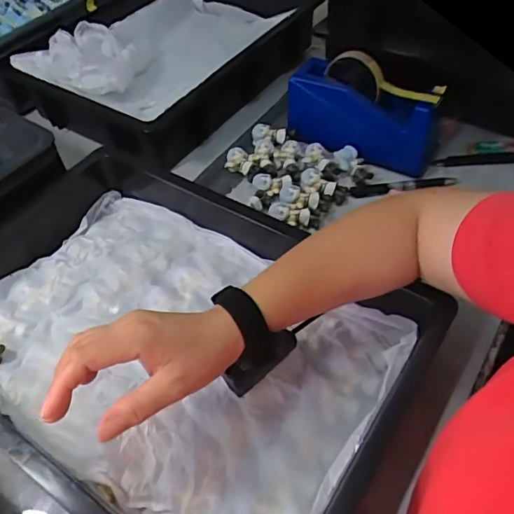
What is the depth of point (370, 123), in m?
0.577
